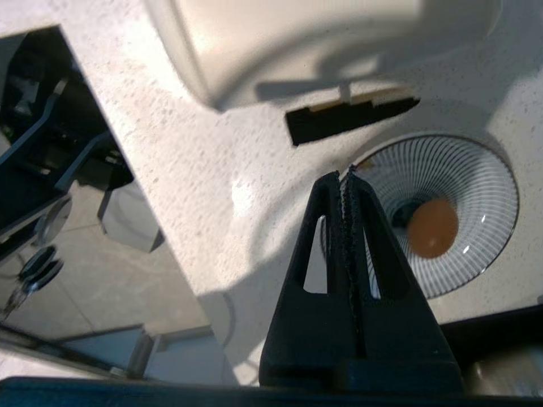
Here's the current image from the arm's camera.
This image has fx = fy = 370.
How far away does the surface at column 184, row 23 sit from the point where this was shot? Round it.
11 cm

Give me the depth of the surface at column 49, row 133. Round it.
93 cm

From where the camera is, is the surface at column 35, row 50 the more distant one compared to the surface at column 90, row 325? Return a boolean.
false

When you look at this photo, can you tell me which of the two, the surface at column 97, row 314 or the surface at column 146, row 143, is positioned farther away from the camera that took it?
the surface at column 97, row 314

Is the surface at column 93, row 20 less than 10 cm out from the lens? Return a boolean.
false

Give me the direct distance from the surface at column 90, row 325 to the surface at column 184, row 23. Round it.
171 cm

